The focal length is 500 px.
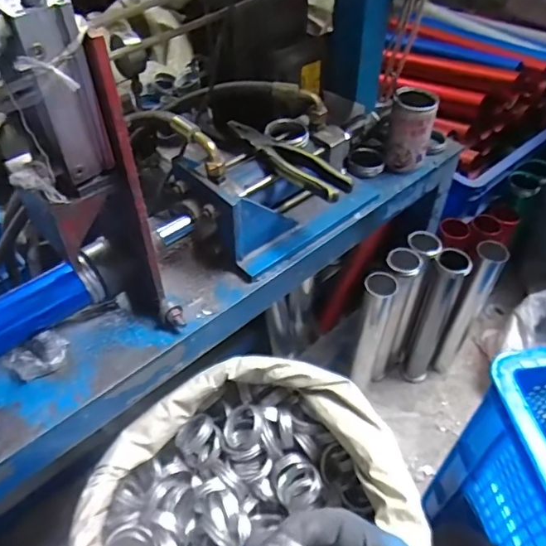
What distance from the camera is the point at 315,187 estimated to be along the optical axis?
0.603m

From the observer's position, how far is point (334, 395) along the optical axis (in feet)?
2.064

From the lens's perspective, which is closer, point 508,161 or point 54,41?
point 54,41

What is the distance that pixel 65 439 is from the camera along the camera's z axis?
523 millimetres

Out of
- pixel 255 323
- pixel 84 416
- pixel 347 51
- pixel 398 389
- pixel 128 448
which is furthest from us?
pixel 398 389

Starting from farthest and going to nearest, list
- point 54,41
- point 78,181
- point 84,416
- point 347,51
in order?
point 347,51
point 84,416
point 78,181
point 54,41

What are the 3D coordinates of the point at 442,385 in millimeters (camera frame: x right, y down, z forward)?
(372, 246, 1095)

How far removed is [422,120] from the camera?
2.362ft

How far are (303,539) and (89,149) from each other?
1.102ft

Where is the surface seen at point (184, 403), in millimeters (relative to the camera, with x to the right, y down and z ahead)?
(-109, 161, 619)

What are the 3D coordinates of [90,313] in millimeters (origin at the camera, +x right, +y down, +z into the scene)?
(-214, 48, 589)

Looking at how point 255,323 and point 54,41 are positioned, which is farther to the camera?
point 255,323

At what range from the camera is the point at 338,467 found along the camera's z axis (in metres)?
0.659

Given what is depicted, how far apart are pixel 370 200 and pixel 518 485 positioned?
0.409 m

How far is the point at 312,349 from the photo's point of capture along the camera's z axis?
1.011 metres

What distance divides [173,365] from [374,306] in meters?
0.429

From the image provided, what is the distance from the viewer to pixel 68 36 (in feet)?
1.145

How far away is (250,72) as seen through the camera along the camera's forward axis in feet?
2.662

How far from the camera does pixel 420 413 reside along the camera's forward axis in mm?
1054

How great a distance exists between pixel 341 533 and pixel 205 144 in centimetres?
42.8

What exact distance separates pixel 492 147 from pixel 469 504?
725mm

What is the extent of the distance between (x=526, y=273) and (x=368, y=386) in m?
0.522

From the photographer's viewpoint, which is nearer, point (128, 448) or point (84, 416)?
point (84, 416)
